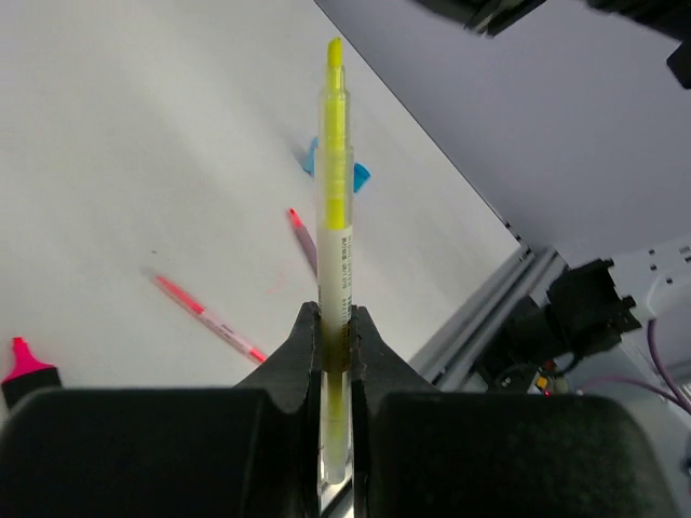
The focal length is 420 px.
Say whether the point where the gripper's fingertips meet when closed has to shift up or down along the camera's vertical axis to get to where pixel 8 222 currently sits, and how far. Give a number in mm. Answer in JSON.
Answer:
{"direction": "up", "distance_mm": 47}

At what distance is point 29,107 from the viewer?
34.9 cm

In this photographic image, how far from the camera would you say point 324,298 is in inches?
4.81

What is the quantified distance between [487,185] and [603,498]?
841 mm

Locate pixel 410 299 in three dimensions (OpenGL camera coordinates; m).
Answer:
(0.073, -0.042, -0.484)

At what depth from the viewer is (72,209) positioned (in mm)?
322

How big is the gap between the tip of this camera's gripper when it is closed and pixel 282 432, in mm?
104

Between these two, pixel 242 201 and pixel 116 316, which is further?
pixel 242 201

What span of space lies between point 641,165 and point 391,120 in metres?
0.403

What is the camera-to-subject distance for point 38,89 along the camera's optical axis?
364mm

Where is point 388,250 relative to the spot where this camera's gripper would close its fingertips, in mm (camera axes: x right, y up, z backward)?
(51, 34, -360)

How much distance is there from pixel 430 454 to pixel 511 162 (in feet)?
2.684

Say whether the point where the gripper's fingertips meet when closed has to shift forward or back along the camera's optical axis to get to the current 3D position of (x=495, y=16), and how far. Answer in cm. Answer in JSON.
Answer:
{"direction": "forward", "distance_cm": 4.0}

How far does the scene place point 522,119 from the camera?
0.738m

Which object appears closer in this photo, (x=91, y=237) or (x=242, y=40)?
(x=91, y=237)

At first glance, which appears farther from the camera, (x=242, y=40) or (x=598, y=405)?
(x=242, y=40)

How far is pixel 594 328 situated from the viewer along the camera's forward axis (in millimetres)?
438

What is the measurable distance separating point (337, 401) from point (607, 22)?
748 millimetres

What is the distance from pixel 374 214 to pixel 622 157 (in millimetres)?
443

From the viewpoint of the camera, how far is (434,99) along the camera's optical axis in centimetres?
81.8

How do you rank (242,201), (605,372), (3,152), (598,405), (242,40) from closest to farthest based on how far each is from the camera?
(598,405) < (3,152) < (242,201) < (242,40) < (605,372)

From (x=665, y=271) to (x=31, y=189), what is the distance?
56.1 centimetres

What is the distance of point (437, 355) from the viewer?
461 mm

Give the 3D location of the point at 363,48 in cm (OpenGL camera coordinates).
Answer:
(3.4, 44.7, -87.0)

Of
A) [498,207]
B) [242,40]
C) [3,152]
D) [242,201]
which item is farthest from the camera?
[498,207]

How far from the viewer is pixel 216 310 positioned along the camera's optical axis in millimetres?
344

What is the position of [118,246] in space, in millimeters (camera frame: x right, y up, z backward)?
(-179, 13, -327)
